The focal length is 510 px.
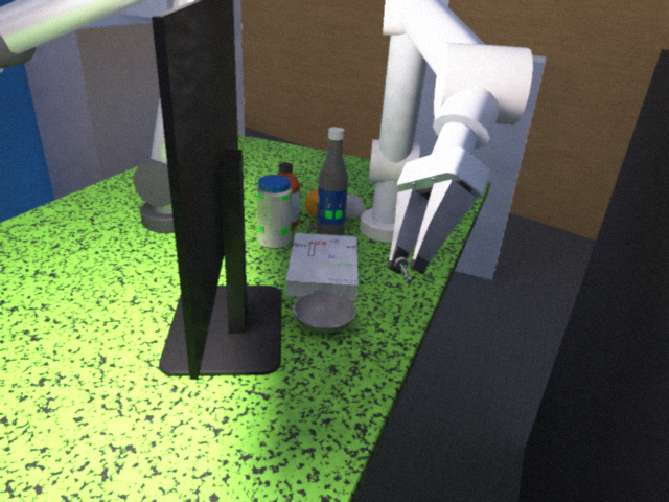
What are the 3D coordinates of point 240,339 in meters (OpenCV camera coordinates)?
(-0.140, 0.132, 0.764)

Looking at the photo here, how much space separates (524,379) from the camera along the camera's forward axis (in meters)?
2.133

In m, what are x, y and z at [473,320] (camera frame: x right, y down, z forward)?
(0.670, 0.336, 2.477)

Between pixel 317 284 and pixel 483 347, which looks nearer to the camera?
pixel 317 284

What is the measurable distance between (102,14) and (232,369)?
630mm

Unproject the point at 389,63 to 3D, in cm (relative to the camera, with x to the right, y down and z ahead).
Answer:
(9.4, -32.1, 87.7)

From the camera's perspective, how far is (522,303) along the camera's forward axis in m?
2.629

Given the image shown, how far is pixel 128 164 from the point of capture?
6.002ft

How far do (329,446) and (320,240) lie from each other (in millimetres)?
472

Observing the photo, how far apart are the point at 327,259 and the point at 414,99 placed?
1.068ft

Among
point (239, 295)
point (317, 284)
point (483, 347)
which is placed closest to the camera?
point (239, 295)

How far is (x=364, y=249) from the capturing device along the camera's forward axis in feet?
3.456

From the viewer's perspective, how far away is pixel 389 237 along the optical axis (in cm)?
107.4

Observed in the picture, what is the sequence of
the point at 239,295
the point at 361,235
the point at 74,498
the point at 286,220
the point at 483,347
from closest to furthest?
the point at 74,498, the point at 239,295, the point at 286,220, the point at 361,235, the point at 483,347

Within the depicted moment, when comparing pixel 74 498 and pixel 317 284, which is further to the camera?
pixel 317 284

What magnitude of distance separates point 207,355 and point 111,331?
0.553 feet

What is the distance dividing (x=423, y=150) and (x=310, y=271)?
1898mm

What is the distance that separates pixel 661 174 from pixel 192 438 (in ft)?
2.837

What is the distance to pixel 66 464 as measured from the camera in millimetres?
572

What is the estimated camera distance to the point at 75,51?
5.055 feet

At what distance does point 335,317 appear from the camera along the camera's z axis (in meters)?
0.836

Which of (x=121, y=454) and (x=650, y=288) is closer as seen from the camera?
(x=121, y=454)

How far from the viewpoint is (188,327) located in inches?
18.65
